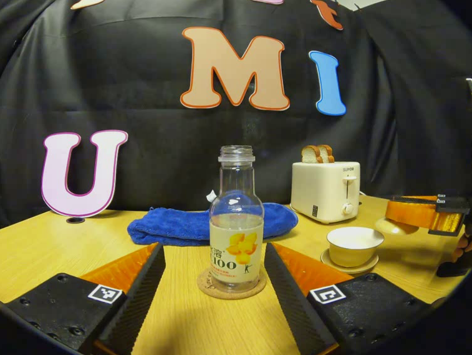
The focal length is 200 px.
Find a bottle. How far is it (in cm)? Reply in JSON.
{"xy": [237, 205], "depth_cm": 18.4}
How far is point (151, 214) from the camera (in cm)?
41.3
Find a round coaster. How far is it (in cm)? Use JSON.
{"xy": [204, 279], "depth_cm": 21.0}
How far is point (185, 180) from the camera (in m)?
0.57
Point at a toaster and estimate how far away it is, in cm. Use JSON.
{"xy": [325, 182], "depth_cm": 39.7}
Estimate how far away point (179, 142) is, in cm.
55.3
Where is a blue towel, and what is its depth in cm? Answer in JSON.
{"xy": [176, 227], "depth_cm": 34.9}
